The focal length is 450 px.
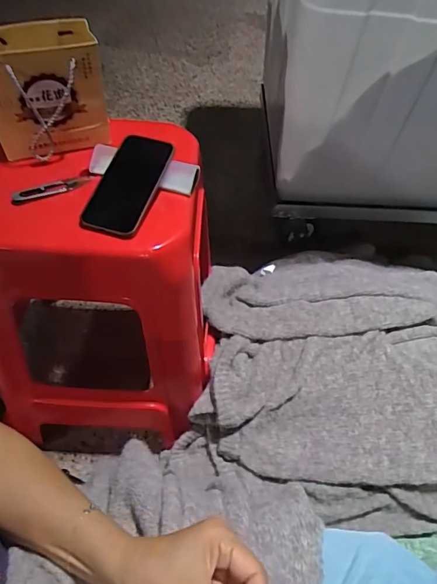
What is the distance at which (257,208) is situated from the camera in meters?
1.25

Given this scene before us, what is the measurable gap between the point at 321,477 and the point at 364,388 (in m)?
0.17

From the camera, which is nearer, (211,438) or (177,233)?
(177,233)

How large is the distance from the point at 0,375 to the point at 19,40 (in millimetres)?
484

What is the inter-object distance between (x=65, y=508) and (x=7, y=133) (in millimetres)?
476

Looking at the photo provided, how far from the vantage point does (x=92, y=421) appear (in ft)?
2.62

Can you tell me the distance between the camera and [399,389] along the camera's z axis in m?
0.79

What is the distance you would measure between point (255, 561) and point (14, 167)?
1.823 ft

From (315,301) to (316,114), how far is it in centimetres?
37.1

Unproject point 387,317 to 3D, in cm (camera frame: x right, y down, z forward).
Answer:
(31.0, 4.7, 83.4)

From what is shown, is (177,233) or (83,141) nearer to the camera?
(177,233)

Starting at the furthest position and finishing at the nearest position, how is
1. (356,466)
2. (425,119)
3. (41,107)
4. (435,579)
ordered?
(425,119), (356,466), (41,107), (435,579)

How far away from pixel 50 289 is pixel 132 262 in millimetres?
127

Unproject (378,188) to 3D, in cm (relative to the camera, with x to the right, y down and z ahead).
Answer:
(36.9, -23.9, 104.9)

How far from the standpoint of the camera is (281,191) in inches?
42.04

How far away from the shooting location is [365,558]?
1.634ft

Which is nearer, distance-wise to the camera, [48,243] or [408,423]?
[48,243]

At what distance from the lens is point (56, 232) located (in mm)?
558

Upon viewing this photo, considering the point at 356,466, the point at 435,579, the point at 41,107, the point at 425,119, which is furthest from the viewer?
the point at 425,119

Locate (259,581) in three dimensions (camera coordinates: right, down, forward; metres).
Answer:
(0.030, 0.211, 0.333)

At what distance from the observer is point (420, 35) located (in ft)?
2.45

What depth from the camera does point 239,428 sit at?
0.78 m

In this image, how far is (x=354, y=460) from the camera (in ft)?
2.52
